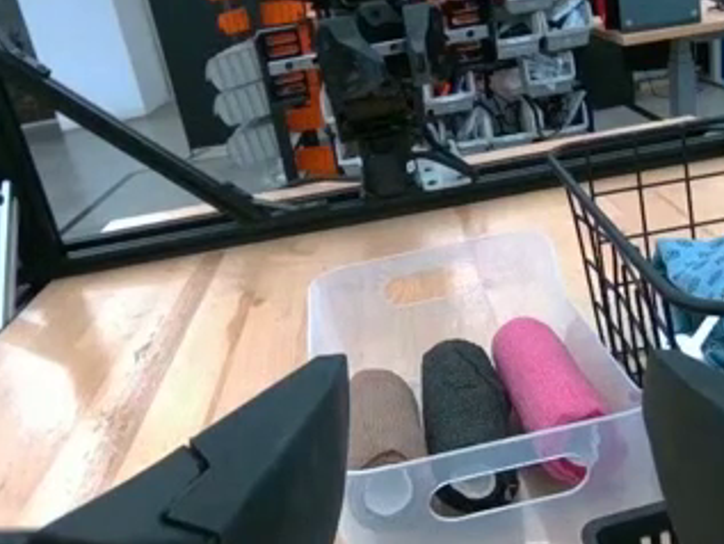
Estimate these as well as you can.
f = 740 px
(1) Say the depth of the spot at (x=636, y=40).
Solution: 2016 millimetres
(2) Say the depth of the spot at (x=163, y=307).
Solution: 676 millimetres
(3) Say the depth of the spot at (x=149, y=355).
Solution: 589 millimetres
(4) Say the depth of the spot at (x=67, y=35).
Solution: 4277 millimetres
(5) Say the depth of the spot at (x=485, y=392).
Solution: 364 millimetres
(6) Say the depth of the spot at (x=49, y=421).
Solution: 522 millimetres
